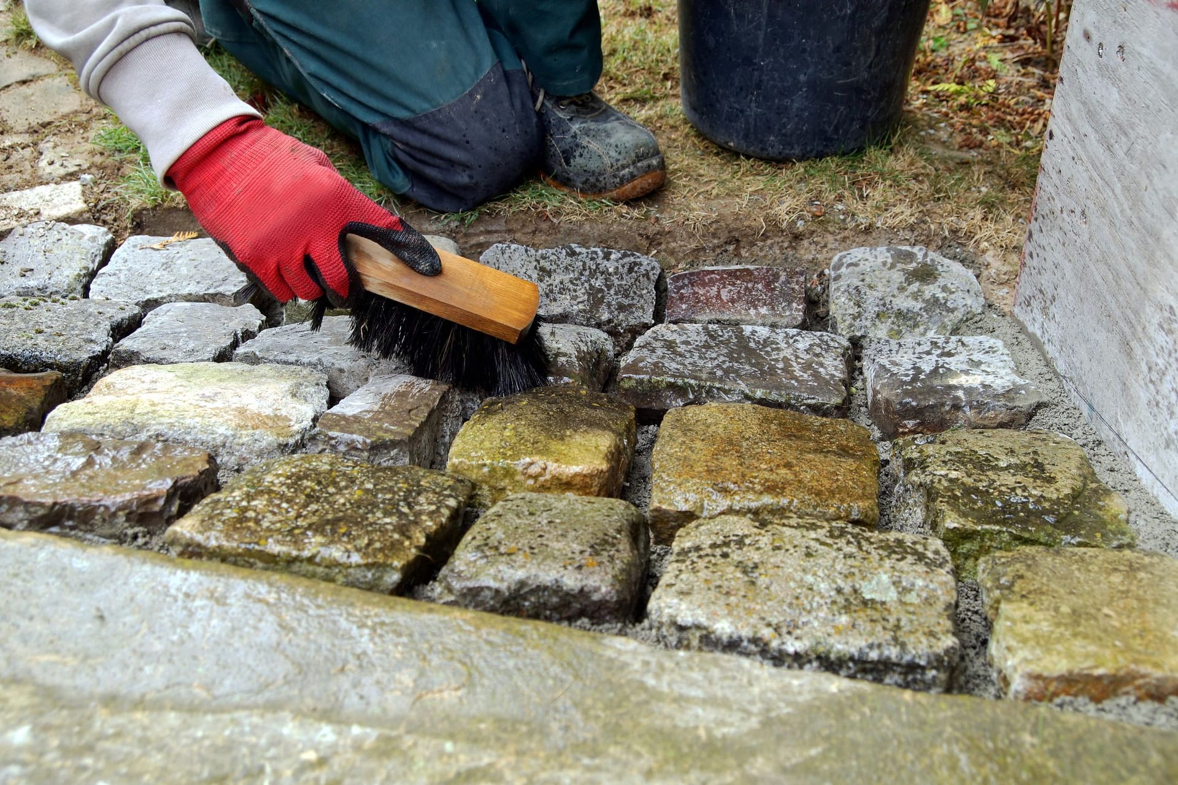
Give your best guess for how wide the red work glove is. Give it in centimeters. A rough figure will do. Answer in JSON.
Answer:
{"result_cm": 9}
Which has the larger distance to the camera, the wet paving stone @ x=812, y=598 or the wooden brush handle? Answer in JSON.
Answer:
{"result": "wooden brush handle"}
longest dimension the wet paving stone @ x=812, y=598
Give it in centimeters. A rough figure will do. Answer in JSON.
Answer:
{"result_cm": 15}
